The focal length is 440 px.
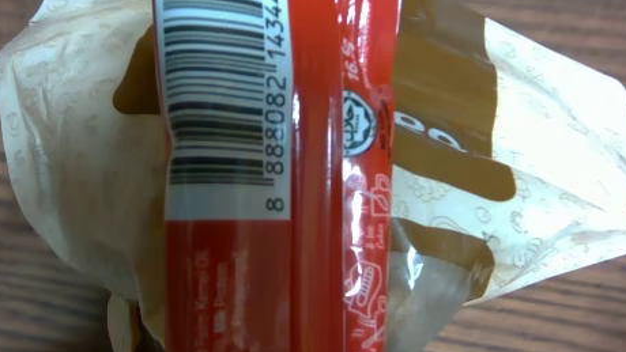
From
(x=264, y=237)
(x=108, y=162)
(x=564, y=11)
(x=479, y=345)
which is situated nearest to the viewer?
(x=264, y=237)

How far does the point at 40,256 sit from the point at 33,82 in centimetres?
5.5

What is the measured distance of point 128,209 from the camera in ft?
0.227

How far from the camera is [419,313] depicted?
0.235ft

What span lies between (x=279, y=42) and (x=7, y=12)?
10.3cm

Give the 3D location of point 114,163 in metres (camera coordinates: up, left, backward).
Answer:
(0.002, 0.033, -0.071)

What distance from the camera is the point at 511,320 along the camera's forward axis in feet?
0.477

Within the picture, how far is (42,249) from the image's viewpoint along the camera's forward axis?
0.368 ft

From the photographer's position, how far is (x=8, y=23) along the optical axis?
0.378 ft

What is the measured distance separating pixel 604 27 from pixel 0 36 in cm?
19.4

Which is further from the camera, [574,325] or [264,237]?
[574,325]

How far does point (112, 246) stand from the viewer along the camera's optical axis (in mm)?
71

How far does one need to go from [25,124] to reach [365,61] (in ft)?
0.208

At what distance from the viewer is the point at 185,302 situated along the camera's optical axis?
48 mm

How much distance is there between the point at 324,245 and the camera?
0.053 meters

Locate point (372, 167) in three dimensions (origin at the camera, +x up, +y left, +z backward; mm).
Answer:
(1, -7, -57)

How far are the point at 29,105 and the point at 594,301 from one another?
0.175m

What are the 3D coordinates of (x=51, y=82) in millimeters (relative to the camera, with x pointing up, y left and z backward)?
(17, 48, -78)

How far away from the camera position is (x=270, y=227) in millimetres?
51

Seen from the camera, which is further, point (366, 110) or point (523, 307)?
point (523, 307)

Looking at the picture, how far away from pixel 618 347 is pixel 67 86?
183 mm

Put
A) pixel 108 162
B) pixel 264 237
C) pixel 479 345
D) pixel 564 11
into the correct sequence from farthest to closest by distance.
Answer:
pixel 564 11 → pixel 479 345 → pixel 108 162 → pixel 264 237

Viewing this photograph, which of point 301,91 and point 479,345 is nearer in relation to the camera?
point 301,91
